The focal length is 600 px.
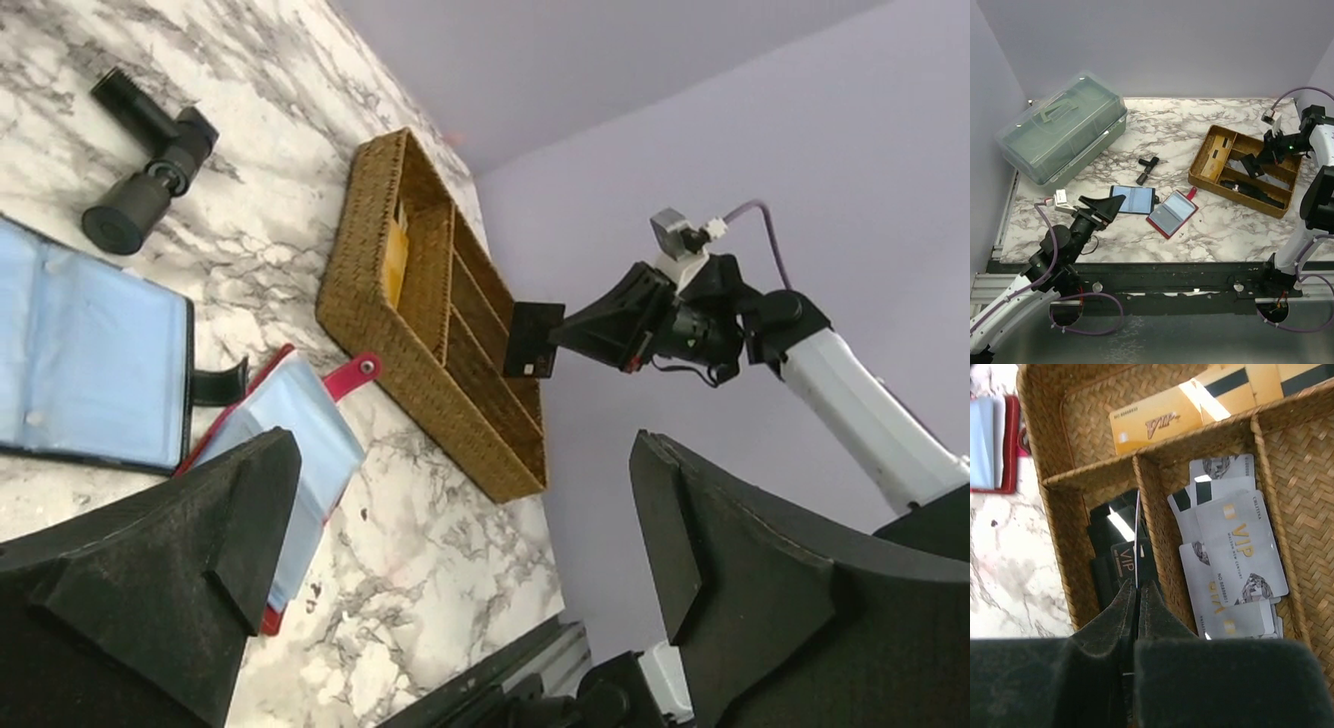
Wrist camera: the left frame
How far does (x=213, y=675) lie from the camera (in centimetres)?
10.8

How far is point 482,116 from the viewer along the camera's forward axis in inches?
35.54

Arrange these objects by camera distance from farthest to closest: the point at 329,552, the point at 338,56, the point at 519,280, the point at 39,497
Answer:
the point at 519,280 > the point at 338,56 > the point at 329,552 > the point at 39,497

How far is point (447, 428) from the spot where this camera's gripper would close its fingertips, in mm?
416

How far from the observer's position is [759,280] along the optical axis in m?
0.83

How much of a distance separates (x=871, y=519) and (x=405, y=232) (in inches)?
25.74

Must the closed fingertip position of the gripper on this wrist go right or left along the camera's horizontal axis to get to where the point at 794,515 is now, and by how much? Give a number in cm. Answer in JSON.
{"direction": "right", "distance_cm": 5.3}

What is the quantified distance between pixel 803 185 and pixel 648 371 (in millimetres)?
337

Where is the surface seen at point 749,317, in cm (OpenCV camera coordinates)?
(26.2, -5.4, 59.7)

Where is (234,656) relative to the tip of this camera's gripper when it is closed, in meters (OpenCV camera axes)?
(-0.044, 0.037, -0.033)

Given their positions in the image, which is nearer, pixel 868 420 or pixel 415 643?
pixel 415 643

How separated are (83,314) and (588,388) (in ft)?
2.32

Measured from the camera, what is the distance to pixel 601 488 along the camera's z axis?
2.814ft

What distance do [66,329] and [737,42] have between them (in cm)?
93.0

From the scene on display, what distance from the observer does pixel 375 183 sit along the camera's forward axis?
0.53 meters

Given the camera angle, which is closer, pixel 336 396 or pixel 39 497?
pixel 39 497

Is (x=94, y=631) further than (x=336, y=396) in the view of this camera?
No

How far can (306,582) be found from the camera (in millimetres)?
368

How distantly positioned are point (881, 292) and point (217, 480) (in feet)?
2.86

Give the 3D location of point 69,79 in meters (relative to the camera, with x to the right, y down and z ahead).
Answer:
(-0.222, -0.154, 0.310)

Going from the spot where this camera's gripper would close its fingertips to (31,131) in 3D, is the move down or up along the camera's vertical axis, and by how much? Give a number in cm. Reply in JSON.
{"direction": "up", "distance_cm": 13.4}

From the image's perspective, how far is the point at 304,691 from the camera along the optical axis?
0.34 m

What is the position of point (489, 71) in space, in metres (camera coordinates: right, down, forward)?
(-0.002, -0.416, 0.822)

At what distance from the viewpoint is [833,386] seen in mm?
538

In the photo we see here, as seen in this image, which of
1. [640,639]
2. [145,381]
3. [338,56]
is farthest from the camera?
[640,639]

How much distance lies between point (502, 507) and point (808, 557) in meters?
0.65

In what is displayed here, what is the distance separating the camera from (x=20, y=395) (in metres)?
0.24
